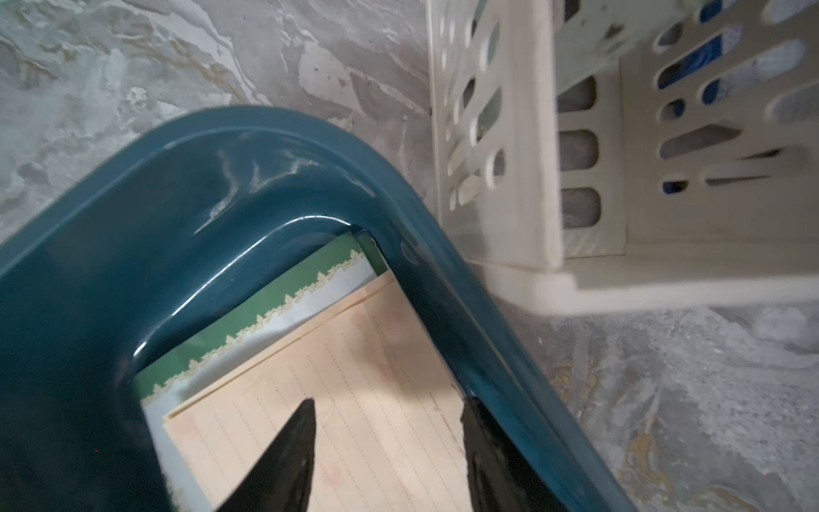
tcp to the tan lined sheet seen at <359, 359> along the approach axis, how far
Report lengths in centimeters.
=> Still 2.4 cm.
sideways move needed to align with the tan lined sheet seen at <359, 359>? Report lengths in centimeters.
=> 1.5 cm to the left, roughly.
